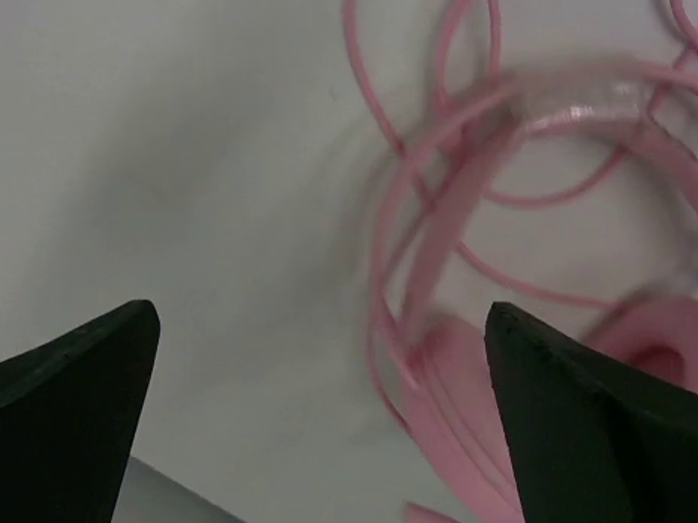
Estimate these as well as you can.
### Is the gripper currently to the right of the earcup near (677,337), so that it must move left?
No.

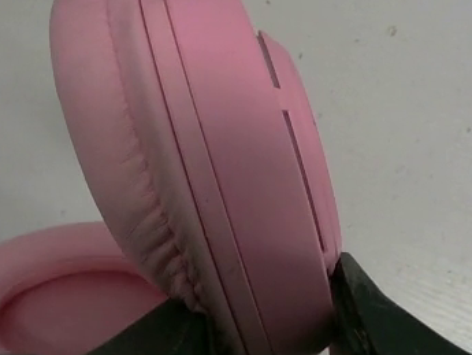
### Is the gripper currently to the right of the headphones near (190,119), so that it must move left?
Yes.

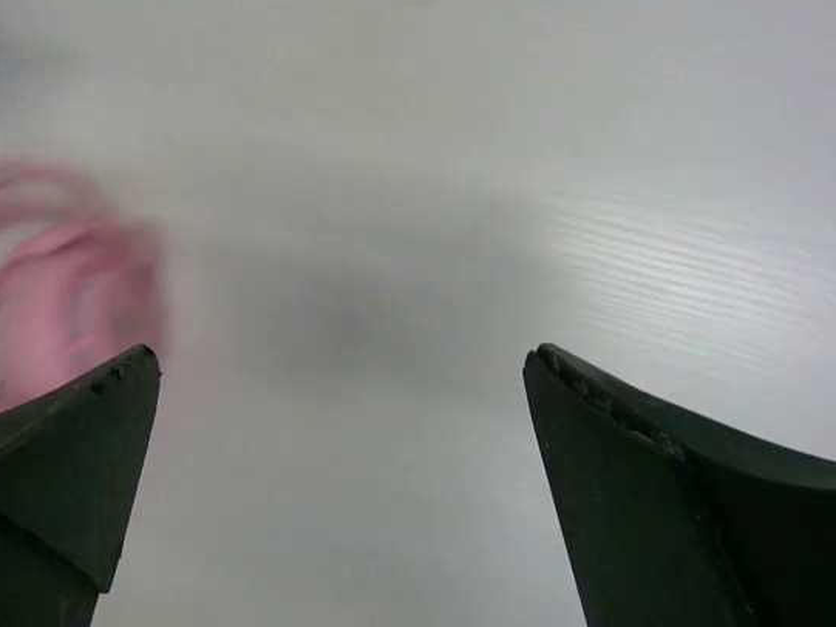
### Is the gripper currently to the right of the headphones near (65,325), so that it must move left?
Yes.

